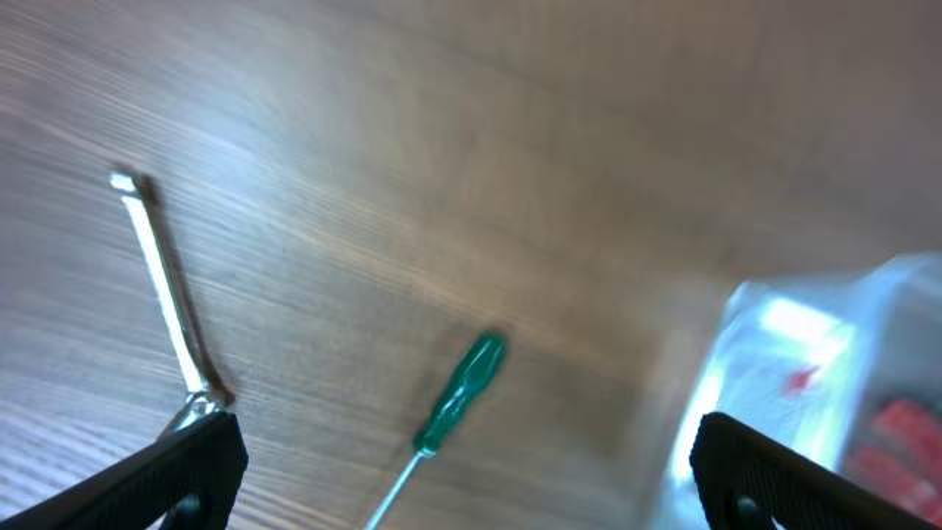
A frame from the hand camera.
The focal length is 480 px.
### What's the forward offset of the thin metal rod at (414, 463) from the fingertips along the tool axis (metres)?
0.113

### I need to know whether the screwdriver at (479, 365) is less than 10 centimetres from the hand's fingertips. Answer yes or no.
No.

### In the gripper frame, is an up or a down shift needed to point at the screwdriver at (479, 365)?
down

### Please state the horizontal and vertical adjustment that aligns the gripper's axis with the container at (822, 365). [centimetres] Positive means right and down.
22.1, 11.5

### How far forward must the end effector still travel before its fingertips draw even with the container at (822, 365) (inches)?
6.7

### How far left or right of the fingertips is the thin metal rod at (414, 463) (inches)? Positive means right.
-1.2

